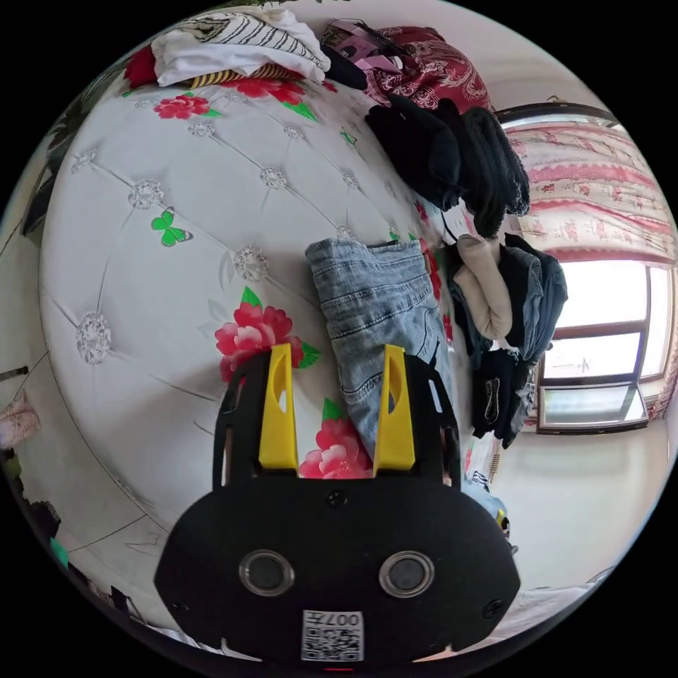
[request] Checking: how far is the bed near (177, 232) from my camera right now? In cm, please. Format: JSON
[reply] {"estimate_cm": 12.6}
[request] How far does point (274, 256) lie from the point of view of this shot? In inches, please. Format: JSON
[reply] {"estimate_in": 7.7}
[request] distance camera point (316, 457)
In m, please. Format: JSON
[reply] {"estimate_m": 0.217}
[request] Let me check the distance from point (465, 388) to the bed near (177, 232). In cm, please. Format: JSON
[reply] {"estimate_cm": 84.7}
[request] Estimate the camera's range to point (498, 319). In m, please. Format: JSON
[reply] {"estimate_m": 0.502}
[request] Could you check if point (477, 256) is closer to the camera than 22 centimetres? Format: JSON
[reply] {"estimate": false}
